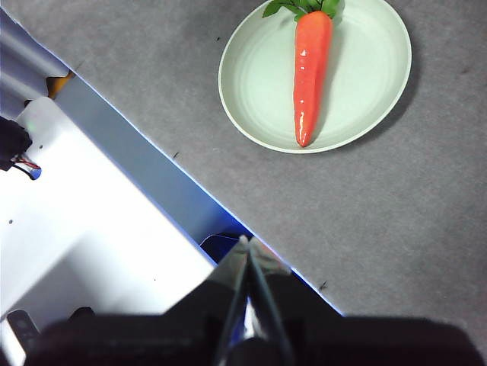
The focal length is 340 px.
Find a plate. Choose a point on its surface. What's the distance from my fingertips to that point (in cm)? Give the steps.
Where the fingertips would meet: pixel (249, 248), depth ≈ 13.4 cm
Plate: pixel (365, 83), depth ≈ 35.6 cm
Forward = object depth - fingertip depth = 35.6 - 13.4 = 22.2 cm
Right of the fingertips ≈ 12.0 cm
Down from the fingertips ≈ -12.8 cm
Distance = sqrt(forward^2 + right^2 + down^2) = sqrt(22.2^2 + 12.0^2 + (-12.8)^2) = 28.3 cm
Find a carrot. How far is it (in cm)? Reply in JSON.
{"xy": [311, 72], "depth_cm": 34.8}
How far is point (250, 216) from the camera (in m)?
0.36
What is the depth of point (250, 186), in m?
0.36
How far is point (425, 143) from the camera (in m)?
0.33
